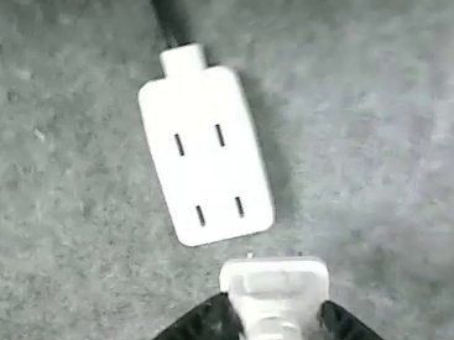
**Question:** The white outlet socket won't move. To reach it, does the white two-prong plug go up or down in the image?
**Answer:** up

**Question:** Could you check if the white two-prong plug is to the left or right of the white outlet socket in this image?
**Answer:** right

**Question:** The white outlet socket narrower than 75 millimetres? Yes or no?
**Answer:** yes

